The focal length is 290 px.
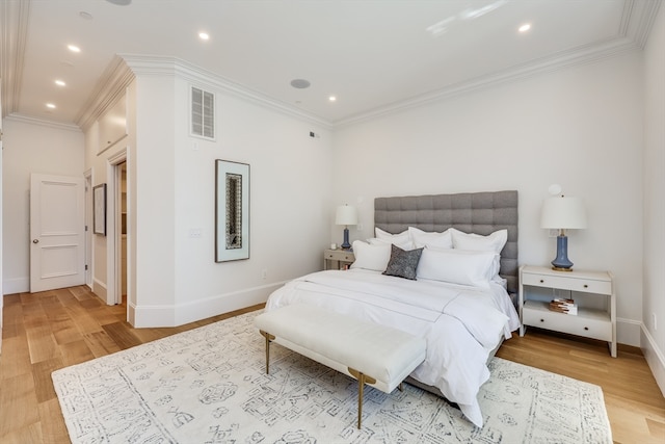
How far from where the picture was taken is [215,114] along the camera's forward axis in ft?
12.7

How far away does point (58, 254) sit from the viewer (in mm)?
5371

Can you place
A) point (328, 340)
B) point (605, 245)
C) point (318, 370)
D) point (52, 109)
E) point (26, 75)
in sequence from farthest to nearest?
point (52, 109) > point (26, 75) > point (605, 245) > point (318, 370) > point (328, 340)

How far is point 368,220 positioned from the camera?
5.08 metres

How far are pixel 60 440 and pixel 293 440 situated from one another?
4.59 feet

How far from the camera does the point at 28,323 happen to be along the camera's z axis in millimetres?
3605

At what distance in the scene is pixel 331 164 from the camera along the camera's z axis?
5.64 meters

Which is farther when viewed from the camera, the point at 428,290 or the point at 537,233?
the point at 537,233

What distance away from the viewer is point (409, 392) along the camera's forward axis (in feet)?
7.24

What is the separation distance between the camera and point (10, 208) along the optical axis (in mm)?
5047

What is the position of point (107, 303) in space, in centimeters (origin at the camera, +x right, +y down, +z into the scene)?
(-347, 125, 445)

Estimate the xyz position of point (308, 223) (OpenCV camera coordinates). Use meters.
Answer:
(-0.44, 0.02, 5.24)

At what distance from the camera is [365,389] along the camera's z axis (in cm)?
225

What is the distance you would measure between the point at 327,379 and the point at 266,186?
9.87 feet

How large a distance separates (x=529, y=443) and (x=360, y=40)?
3546 mm

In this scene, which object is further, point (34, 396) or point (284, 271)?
point (284, 271)

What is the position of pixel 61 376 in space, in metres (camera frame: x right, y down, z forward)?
(-2.27, 1.30, 2.41)

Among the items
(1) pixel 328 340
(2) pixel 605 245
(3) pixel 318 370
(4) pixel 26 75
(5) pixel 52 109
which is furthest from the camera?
(5) pixel 52 109

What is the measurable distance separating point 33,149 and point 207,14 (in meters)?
5.06

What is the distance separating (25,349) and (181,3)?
144 inches

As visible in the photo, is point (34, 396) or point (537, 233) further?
point (537, 233)

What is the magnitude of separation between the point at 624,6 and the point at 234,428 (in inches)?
177

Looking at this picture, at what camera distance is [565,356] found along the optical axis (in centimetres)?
276
